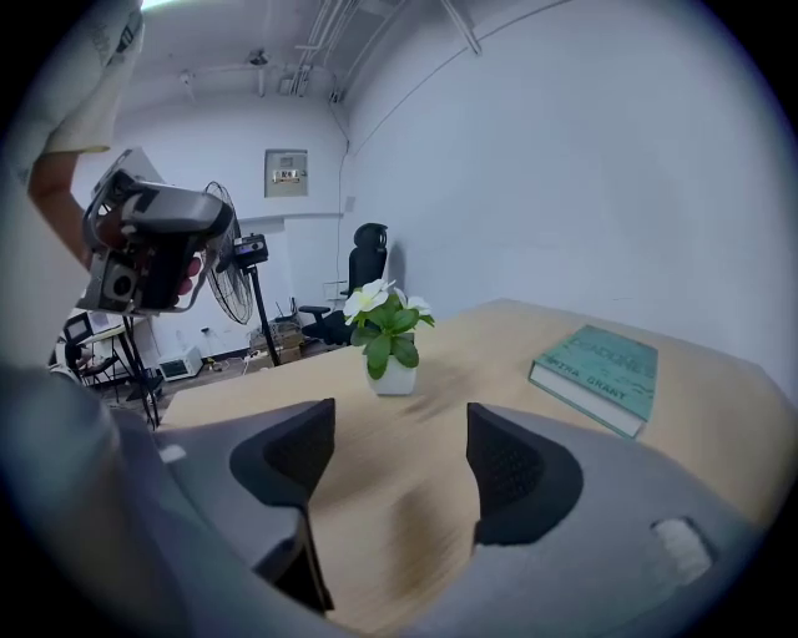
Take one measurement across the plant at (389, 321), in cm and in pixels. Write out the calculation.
Real span ≈ 10.4 cm
Endpoints: (376, 280), (404, 365)
Apparent span = sqrt((404 - 376)^2 + (365 - 280)^2) = 89 px
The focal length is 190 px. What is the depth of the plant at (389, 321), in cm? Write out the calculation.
Depth = focal length * real span / apparent span = 190 * 10.4 / 89 = 22.2 cm
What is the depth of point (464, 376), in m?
0.265
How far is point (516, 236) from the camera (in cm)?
62.9
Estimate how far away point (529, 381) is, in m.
0.233
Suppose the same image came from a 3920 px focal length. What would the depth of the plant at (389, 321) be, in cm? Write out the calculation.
Depth = focal length * real span / apparent span = 3920 * 10.4 / 89 = 458.1 cm
